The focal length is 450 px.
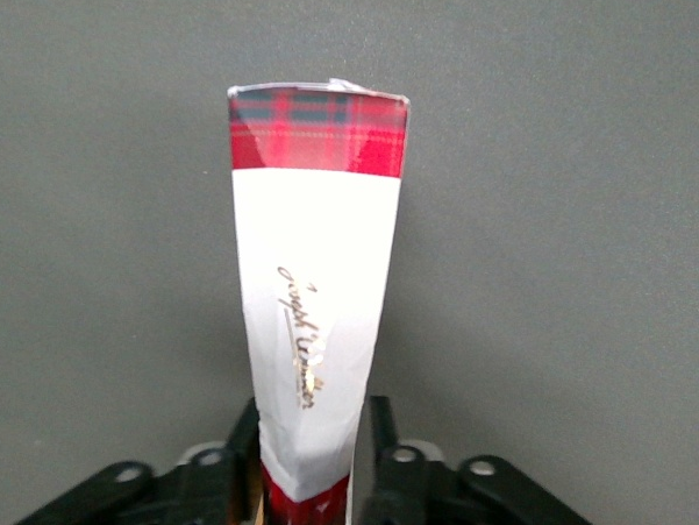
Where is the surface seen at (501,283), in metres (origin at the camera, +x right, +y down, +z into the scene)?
(0.069, 0.010, 0.204)

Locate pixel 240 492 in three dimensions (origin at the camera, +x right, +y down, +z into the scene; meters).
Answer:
(-0.029, 0.061, 0.118)

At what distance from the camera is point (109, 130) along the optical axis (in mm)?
206

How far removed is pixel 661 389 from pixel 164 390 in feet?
0.773

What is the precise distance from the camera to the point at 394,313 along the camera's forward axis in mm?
208

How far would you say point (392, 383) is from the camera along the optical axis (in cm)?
21.2

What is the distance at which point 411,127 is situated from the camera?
19.8 cm

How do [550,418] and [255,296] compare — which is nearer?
[255,296]

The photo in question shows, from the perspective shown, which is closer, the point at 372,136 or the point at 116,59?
the point at 372,136

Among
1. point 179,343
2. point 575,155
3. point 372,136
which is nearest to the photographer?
point 372,136

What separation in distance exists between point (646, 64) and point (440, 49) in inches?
3.39

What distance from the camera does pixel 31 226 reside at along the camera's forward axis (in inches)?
8.39

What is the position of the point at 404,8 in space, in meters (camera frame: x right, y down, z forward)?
(0.023, -0.107, 0.193)

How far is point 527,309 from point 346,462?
12.3 cm

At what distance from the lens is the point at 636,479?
21.2 cm

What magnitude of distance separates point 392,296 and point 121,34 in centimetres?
16.8

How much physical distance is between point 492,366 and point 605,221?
0.081 m

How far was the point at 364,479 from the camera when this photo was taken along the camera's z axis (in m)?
0.218

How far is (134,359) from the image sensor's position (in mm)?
218

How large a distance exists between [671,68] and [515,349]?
0.445 feet

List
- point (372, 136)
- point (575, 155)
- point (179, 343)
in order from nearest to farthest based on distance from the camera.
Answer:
point (372, 136) → point (575, 155) → point (179, 343)

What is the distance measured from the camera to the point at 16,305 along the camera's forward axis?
219mm

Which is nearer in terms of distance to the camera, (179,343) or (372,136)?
(372,136)
